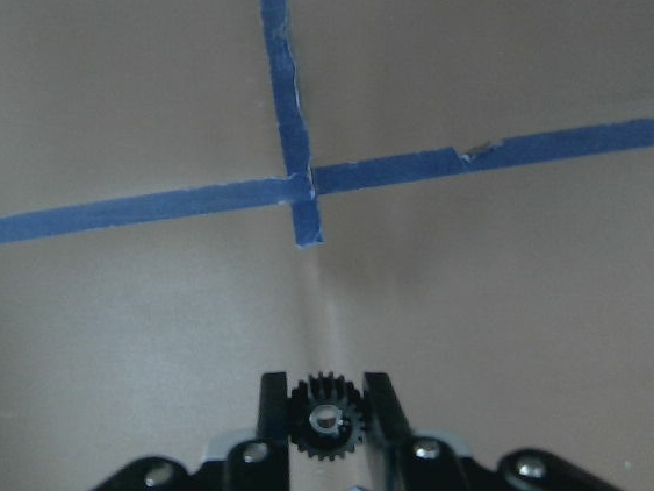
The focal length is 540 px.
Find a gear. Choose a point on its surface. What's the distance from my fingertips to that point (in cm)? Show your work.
Where the fingertips would meet: at (324, 406), depth ≈ 16.0 cm
Gear: at (327, 427), depth ≈ 14.3 cm
Ahead = object depth - fingertip depth = 14.3 - 16.0 = -1.7 cm
Right of the fingertips ≈ -0.1 cm
Down from the fingertips ≈ 0.0 cm
Straight-line distance = sqrt(ahead^2 + right^2 + down^2) = sqrt((-1.7)^2 + (-0.1)^2 + 0.0^2) = 1.7 cm
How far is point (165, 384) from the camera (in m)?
0.209
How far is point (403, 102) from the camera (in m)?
0.185
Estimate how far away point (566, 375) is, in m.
0.201
